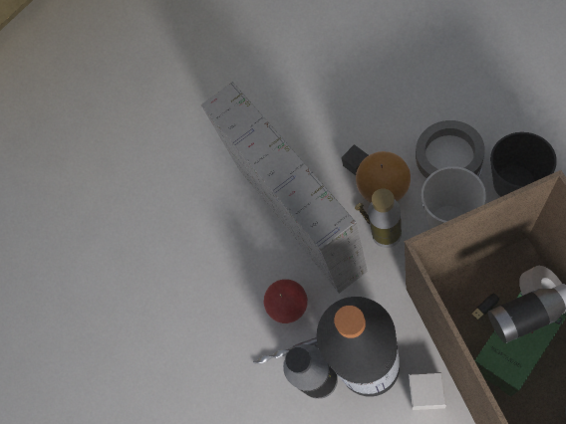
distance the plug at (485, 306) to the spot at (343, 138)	355 millimetres.
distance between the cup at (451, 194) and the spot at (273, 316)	322 millimetres.
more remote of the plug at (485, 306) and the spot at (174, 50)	The spot at (174, 50).
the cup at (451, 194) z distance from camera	938 millimetres.
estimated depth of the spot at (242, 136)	838 millimetres.
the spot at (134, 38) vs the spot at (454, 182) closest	The spot at (454, 182).
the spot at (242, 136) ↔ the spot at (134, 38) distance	509 millimetres.
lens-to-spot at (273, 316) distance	914 millimetres.
